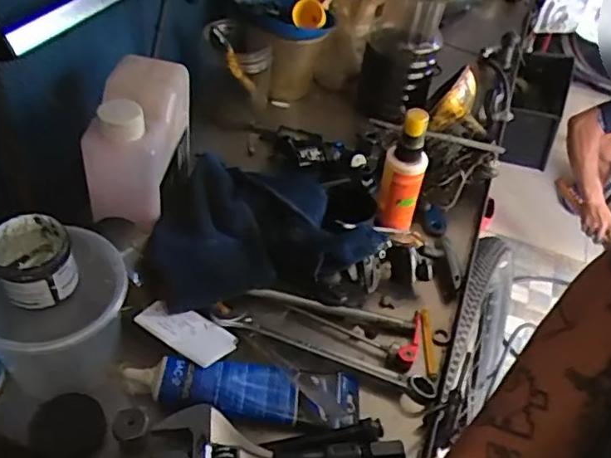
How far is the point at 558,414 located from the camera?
0.33m

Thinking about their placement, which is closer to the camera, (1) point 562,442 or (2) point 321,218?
(1) point 562,442

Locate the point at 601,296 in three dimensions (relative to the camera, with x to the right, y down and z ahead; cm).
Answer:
(18.1, 4.1, 35.4)

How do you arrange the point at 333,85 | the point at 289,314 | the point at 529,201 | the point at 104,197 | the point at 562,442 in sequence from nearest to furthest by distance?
the point at 562,442 → the point at 104,197 → the point at 289,314 → the point at 333,85 → the point at 529,201

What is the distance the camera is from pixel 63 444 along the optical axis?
446 millimetres

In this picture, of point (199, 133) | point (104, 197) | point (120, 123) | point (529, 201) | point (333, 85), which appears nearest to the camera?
point (120, 123)

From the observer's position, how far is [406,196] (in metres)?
0.62

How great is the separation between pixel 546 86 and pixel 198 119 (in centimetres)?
93.2

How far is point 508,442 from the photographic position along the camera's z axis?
1.052ft

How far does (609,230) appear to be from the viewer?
5.803 ft

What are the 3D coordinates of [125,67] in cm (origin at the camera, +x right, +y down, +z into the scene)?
(-15.8, -14.2, 50.5)

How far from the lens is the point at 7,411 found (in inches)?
18.42

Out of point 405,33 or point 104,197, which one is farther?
point 405,33

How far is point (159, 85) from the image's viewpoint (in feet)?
1.68

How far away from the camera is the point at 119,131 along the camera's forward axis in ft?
1.51

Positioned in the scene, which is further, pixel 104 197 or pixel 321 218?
pixel 321 218

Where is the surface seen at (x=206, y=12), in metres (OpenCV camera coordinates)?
(-0.116, -0.254, 0.676)

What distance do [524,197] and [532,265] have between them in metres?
0.29

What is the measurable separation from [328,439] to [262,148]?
0.40 meters

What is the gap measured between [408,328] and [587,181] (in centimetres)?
143.7

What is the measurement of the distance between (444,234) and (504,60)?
0.46 m

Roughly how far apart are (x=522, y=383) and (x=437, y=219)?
0.36 metres

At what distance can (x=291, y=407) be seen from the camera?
0.49 meters
